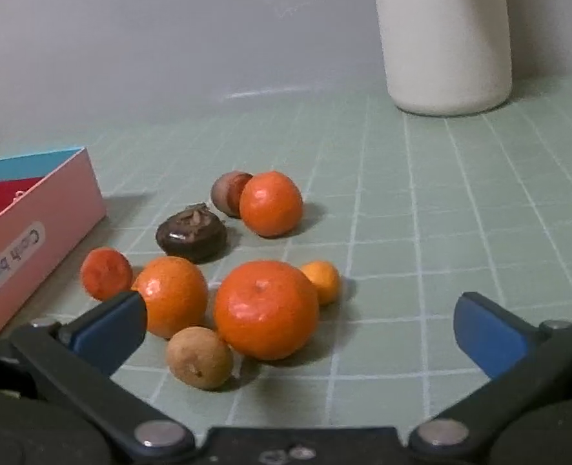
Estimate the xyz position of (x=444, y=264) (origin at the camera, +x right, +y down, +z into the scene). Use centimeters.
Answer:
(8.0, 1.7, 23.5)

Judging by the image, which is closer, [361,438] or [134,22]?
[361,438]

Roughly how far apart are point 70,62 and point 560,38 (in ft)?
2.145

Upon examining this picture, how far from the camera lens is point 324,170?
36.6 centimetres

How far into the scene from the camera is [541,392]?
66 millimetres

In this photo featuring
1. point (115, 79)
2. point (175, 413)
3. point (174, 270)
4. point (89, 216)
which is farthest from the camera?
point (115, 79)

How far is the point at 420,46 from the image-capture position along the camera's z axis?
1.278 feet

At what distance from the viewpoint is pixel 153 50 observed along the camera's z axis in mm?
581

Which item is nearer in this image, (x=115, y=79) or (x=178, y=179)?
(x=178, y=179)

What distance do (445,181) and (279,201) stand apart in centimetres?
11.8

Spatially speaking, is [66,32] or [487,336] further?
[66,32]

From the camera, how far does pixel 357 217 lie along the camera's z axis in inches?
11.57

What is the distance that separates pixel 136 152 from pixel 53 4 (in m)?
0.300

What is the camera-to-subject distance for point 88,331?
4.02 inches

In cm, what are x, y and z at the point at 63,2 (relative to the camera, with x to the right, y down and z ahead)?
(-32.0, -31.6, 57.2)

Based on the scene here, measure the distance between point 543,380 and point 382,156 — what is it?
1.029 feet

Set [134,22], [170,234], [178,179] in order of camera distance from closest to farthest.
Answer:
[170,234]
[178,179]
[134,22]

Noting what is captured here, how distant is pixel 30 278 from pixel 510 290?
275 millimetres

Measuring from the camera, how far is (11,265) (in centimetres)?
26.0

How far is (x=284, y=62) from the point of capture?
55.2 centimetres

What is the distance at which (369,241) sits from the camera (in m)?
0.268

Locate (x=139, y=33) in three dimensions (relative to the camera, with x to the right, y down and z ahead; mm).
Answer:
(-196, -257, 573)

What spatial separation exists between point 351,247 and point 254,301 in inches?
3.76
